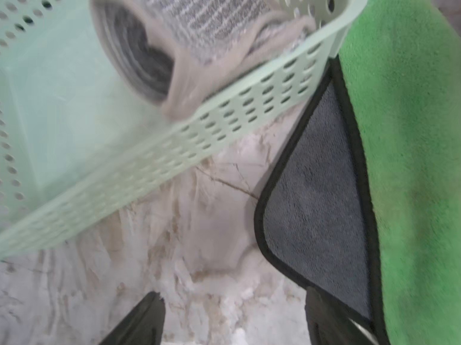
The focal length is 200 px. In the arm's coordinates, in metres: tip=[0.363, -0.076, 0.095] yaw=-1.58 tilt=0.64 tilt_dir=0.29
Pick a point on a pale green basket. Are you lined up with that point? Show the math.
Pale green basket: at (75, 147)
Going straight down, the gripper lands at: (255, 260)
Error right in the picture ≈ -0.196 m
Error up in the picture ≈ 0.107 m
Picture right, in the arm's axes = (cos(yaw), sin(yaw)) = (cos(-1.58), sin(-1.58)) = (-0.009, -1.000)
Picture up, in the arm's axes = (-sin(yaw), cos(yaw)) = (1.000, -0.009)
Move = error right * picture right + error up * picture up = -0.196 * (-0.009, -1.000) + 0.107 * (1.000, -0.009) = (0.109, 0.195) m
Target = tip + move = (0.363, -0.076) + (0.109, 0.195) = (0.472, 0.119) m
Length of the move = sqrt(0.109^2 + 0.195^2) = 0.223 m
Lined up (within 0.02 m)? 0.223 >= 0.02, so no
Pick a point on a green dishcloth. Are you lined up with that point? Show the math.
Green dishcloth: at (442, 125)
Going straight down, the gripper lands at: (255, 260)
Error right in the picture ≈ 0.138 m
Error up in the picture ≈ 0.097 m
Picture right, in the arm's axes = (cos(yaw), sin(yaw)) = (cos(-1.58), sin(-1.58)) = (-0.009, -1.000)
Picture up, in the arm's axes = (-sin(yaw), cos(yaw)) = (1.000, -0.009)
Move = error right * picture right + error up * picture up = 0.138 * (-0.009, -1.000) + 0.097 * (1.000, -0.009) = (0.096, -0.139) m
Target = tip + move = (0.363, -0.076) + (0.096, -0.139) = (0.459, -0.215) m
Length of the move = sqrt(0.096^2 + (-0.139)^2) = 0.169 m
Lined up (within 0.02 m)? 0.169 >= 0.02, so no
